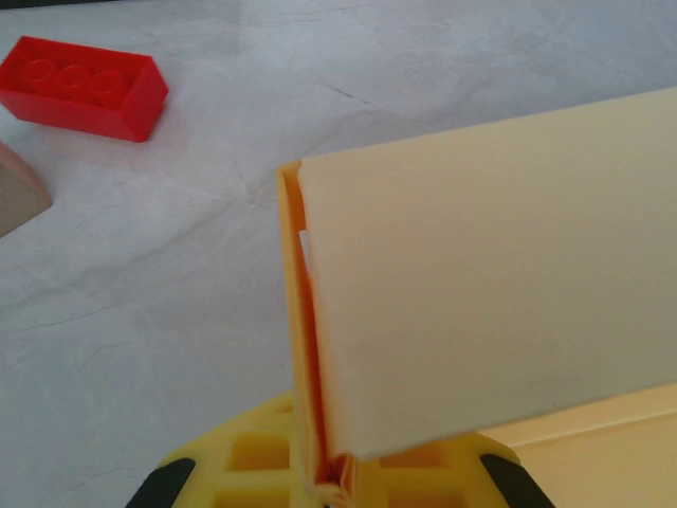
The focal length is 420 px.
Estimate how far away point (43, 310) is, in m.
0.16
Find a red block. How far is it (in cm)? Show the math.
Location: (86, 89)
Edge pixels: (75, 129), (89, 46)
Size in pixels = sqrt((89 - 75)^2 + (129 - 46)^2) = 84 px
Physical size: about 3.5 cm
Distance = focal length * physical size / size in pixels = 420 * 3.5 / 84 = 17.5 cm
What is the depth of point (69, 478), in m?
0.13
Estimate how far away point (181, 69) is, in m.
0.20
